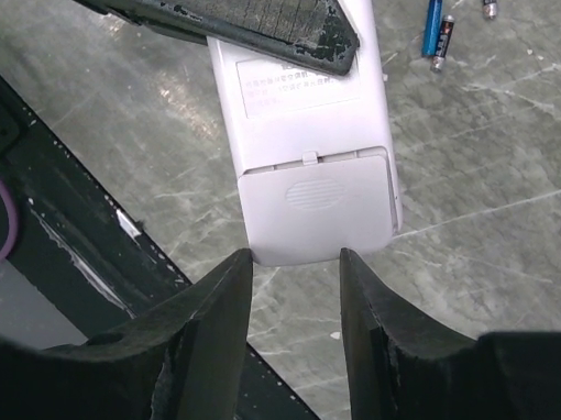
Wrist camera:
**If paper is unrolled rightward across the image from beyond both, which of the blue battery at (433, 28) or the label at (292, 85) vanishes under it first?**
the label

**Suppose the camera were aimed squarely at the blue battery at (433, 28). Which way, right or left, should it pan to center the label at (292, 85)?**
left

**If the only one of the label at (292, 85) and the blue battery at (433, 28) left unmoved is the one nearest the lens, is the blue battery at (433, 28) left unmoved?**
no

